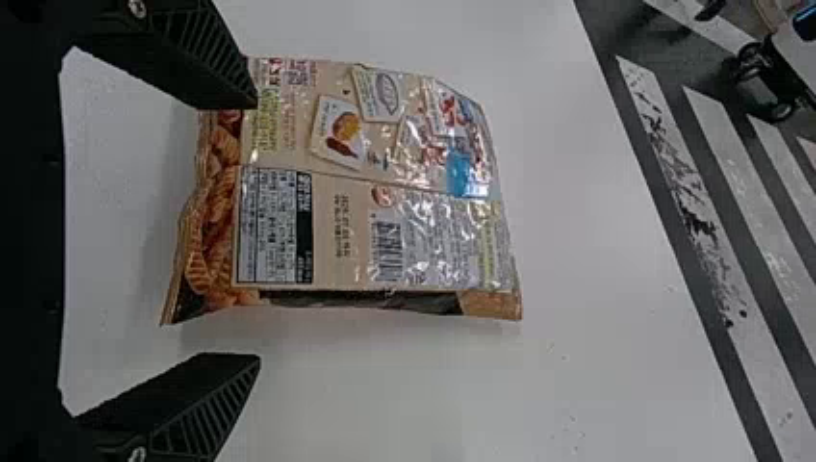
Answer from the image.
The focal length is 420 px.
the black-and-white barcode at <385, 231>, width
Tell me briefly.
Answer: Close to 1.8 centimetres.
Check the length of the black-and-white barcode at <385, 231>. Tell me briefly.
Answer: Maybe 3.4 centimetres.
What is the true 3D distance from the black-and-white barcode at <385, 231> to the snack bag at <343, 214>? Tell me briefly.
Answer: About 2.6 centimetres apart.
